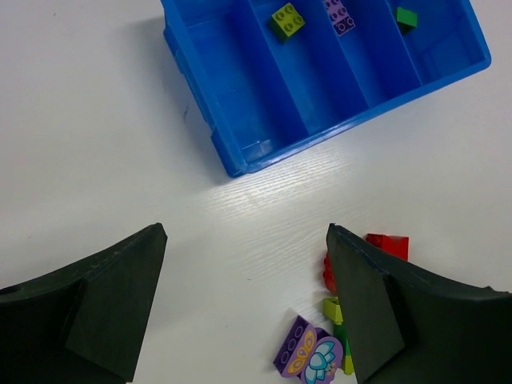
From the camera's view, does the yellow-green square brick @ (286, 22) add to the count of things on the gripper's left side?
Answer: no
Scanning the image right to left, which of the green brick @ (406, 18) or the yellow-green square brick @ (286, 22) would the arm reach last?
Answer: the yellow-green square brick
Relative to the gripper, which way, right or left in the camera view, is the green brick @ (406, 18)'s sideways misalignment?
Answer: right
